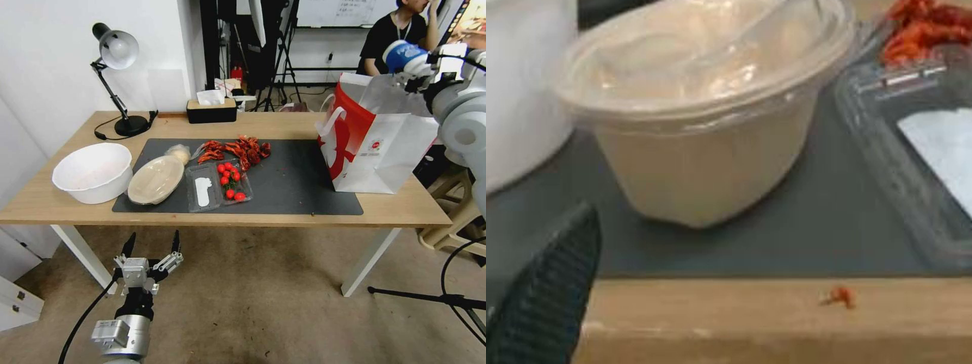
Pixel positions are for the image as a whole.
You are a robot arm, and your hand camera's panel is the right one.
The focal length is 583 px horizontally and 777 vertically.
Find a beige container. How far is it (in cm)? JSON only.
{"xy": [706, 84], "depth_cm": 25.6}
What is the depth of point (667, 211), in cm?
29.6
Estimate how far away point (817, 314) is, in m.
0.251
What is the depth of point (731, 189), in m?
0.291
